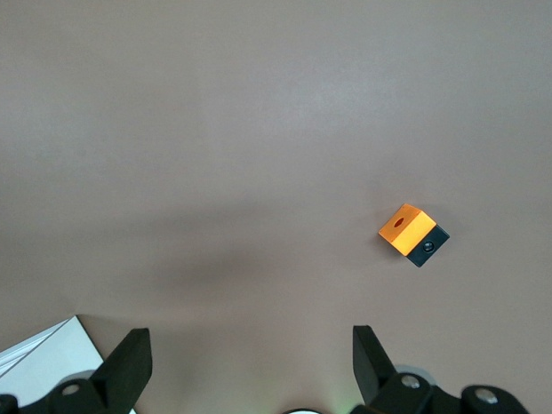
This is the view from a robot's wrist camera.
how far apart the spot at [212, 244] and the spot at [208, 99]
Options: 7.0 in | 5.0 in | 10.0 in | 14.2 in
10.0 in
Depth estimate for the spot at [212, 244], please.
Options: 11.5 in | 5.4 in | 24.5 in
24.5 in
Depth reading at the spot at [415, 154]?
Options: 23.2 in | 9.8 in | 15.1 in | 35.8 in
23.2 in
